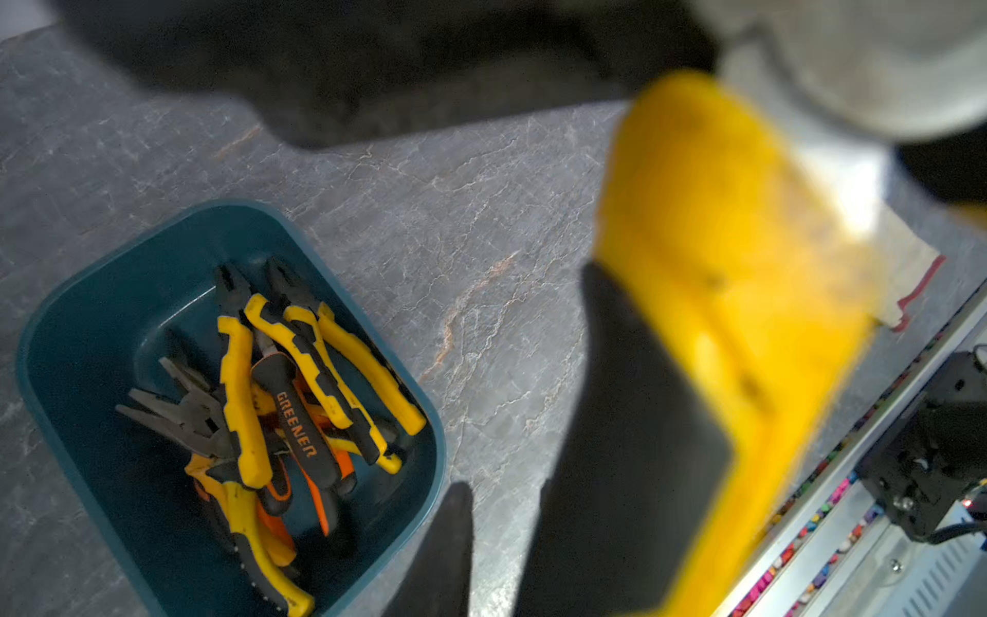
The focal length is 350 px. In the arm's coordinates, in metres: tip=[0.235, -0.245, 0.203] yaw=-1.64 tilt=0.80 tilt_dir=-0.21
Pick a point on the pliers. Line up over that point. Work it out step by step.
Pliers: at (190, 420)
Where the gripper would land: (464, 451)
Error right in the image ≈ -0.176 m
Error up in the image ≈ 0.021 m
Image right, in the arm's axes = (cos(yaw), sin(yaw)) = (cos(-1.64), sin(-1.64)) = (-0.069, -0.998)
Image up, in the arm's axes = (-sin(yaw), cos(yaw)) = (0.998, -0.069)
Move = error right × image right + error up × image up = -0.176 × (-0.069, -0.998) + 0.021 × (0.998, -0.069) = (0.033, 0.174) m
Goal = tip + move = (0.235, -0.245) + (0.033, 0.174) = (0.268, -0.071) m
Distance to move = √(0.033² + 0.174²) = 0.177 m
Lined up to begin with (within 0.02 m)? 0.177 ≥ 0.02, so no
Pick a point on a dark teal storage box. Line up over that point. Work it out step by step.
Dark teal storage box: at (94, 332)
Where the gripper would land: (464, 451)
Error right in the image ≈ -0.249 m
Error up in the image ≈ 0.073 m
Image right, in the arm's axes = (cos(yaw), sin(yaw)) = (cos(-1.64), sin(-1.64)) = (-0.069, -0.998)
Image up, in the arm's axes = (-sin(yaw), cos(yaw)) = (0.998, -0.069)
Move = error right × image right + error up × image up = -0.249 × (-0.069, -0.998) + 0.073 × (0.998, -0.069) = (0.090, 0.243) m
Goal = tip + move = (0.235, -0.245) + (0.090, 0.243) = (0.325, -0.002) m
Distance to move = √(0.090² + 0.243²) = 0.259 m
Lined up to begin with (within 0.02 m)? 0.259 ≥ 0.02, so no
